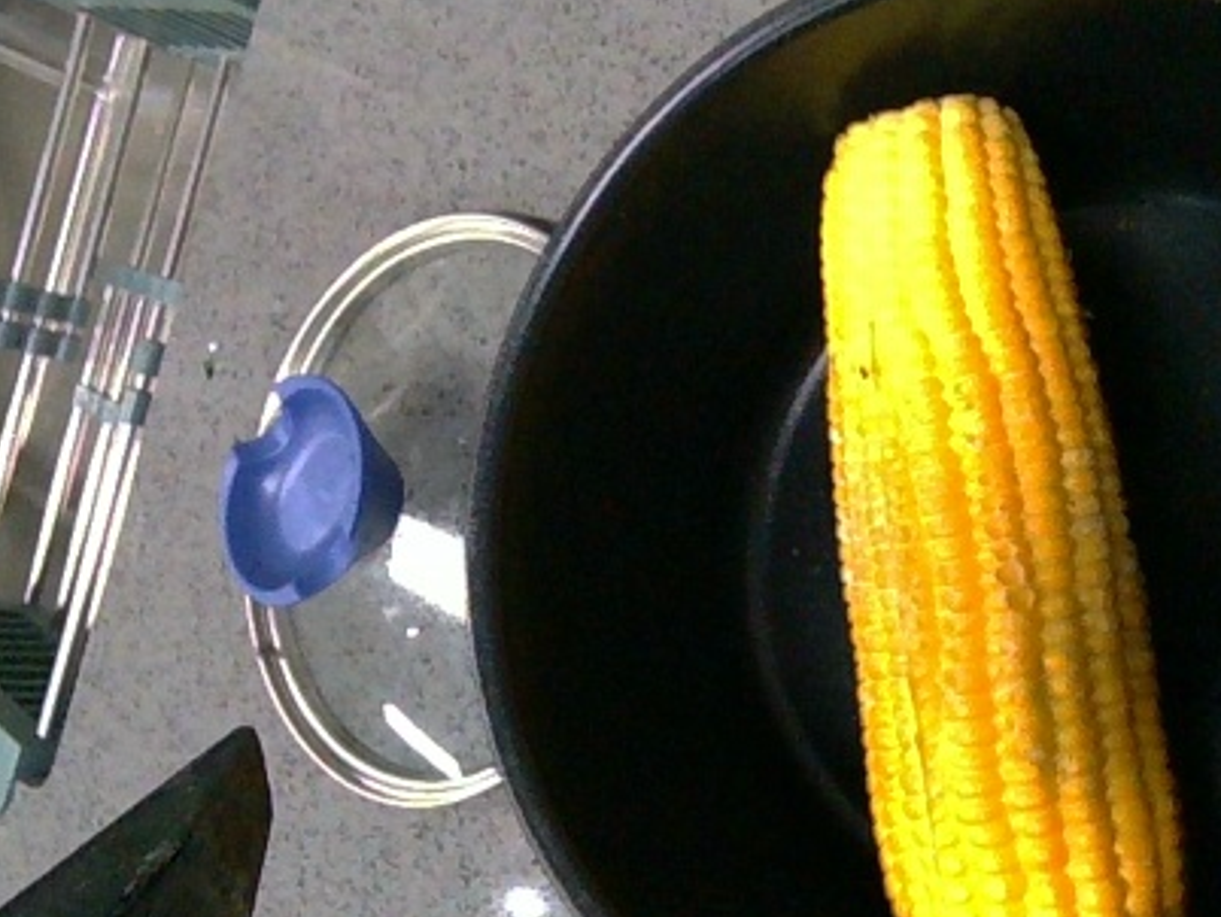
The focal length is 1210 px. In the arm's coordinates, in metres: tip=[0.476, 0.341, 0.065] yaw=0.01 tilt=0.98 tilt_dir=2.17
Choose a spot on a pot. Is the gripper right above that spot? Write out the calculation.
Pot: pixel (651, 657)
Where the gripper would land: (1188, 773)
Error right in the image ≈ -0.101 m
Error up in the image ≈ 0.022 m
Image right, in the arm's axes = (cos(yaw), sin(yaw)) = (cos(0.01), sin(0.01)) = (1.000, 0.010)
Image up, in the arm's axes = (-sin(yaw), cos(yaw)) = (-0.010, 1.000)
Move = error right × image right + error up × image up = -0.101 × (1.000, 0.010) + 0.022 × (-0.010, 1.000) = (-0.101, 0.021) m
New position = tip + move = (0.476, 0.341) + (-0.101, 0.021) = (0.375, 0.362) m
Distance to move = √((-0.101)² + 0.021²) = 0.103 m
Lined up (within 0.02 m)? 0.103 ≥ 0.02, so no
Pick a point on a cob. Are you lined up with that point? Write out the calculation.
Cob: pixel (1000, 551)
Where the gripper would land: (1188, 773)
Error right in the image ≈ -0.020 m
Error up in the image ≈ 0.034 m
Image right, in the arm's axes = (cos(yaw), sin(yaw)) = (cos(0.01), sin(0.01)) = (1.000, 0.010)
Image up, in the arm's axes = (-sin(yaw), cos(yaw)) = (-0.010, 1.000)
Move = error right × image right + error up × image up = -0.020 × (1.000, 0.010) + 0.034 × (-0.010, 1.000) = (-0.020, 0.034) m
New position = tip + move = (0.476, 0.341) + (-0.020, 0.034) = (0.456, 0.375) m
Distance to move = √((-0.020)² + 0.034²) = 0.039 m
Lined up (within 0.02 m)? 0.039 ≥ 0.02, so no
